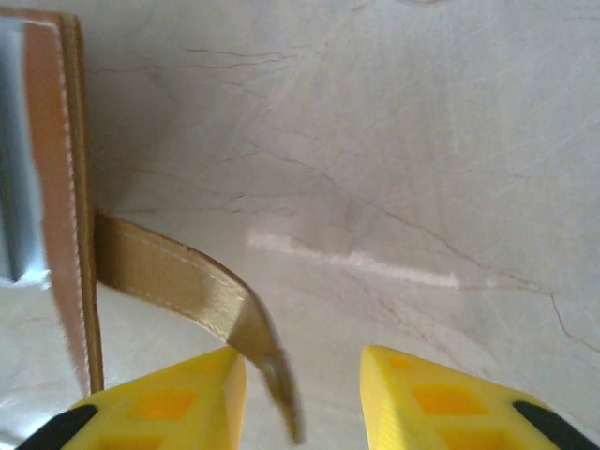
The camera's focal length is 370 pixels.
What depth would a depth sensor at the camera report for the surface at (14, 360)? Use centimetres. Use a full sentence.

The surface at (14, 360) appears at a camera distance of 18.9 centimeters.

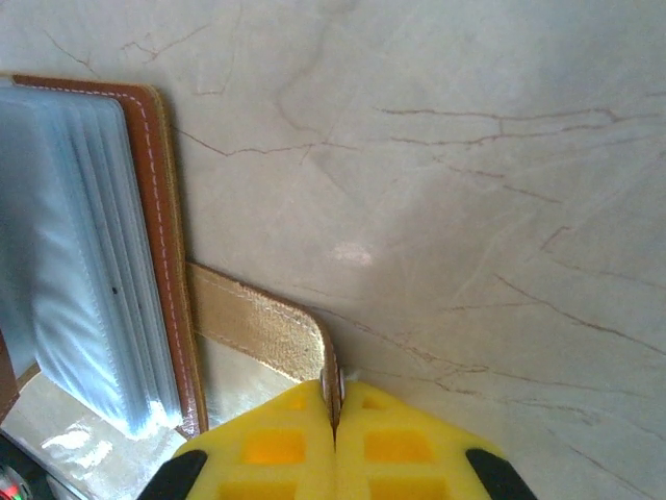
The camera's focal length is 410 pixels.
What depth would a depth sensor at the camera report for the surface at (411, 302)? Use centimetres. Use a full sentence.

The surface at (411, 302) appears at a camera distance of 7.5 centimeters.

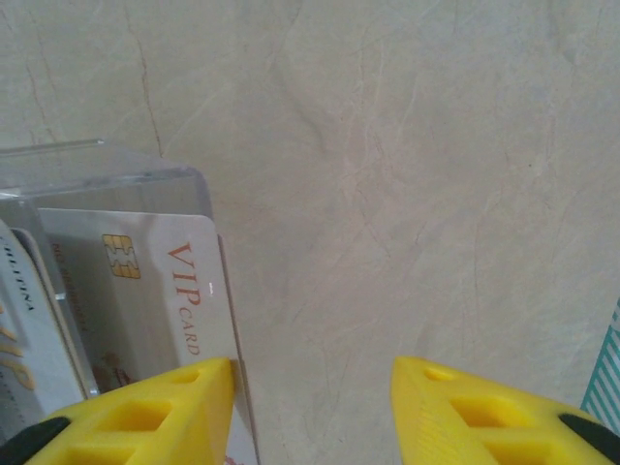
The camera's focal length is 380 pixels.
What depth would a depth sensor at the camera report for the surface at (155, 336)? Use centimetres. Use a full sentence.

The surface at (155, 336) appears at a camera distance of 9.6 centimeters.

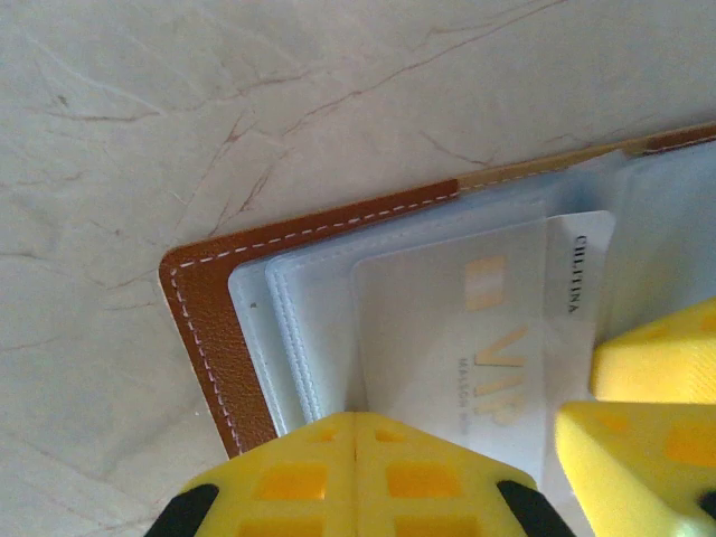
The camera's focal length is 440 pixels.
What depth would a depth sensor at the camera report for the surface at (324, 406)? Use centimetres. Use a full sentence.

The surface at (324, 406) appears at a camera distance of 9.0 centimeters.

